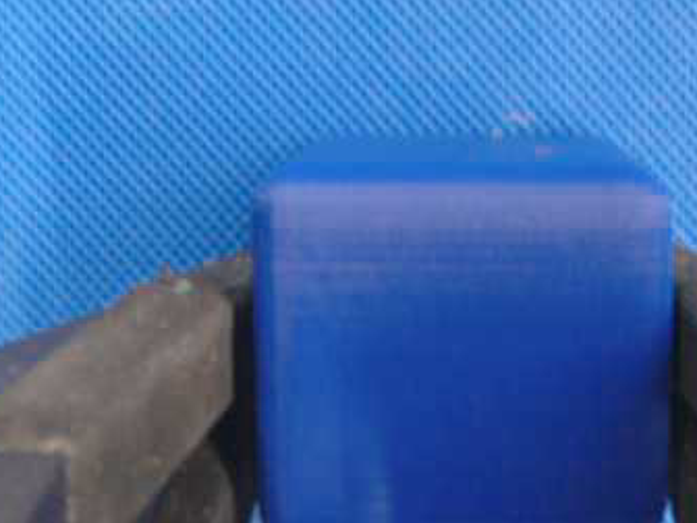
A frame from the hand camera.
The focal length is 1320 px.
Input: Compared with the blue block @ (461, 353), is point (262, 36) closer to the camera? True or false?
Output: False
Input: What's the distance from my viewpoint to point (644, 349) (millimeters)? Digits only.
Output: 132
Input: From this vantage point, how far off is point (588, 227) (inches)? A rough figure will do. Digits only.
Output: 5
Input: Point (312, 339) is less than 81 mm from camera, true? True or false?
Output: False
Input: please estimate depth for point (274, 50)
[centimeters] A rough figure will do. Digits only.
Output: 17
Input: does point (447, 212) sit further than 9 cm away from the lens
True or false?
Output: True
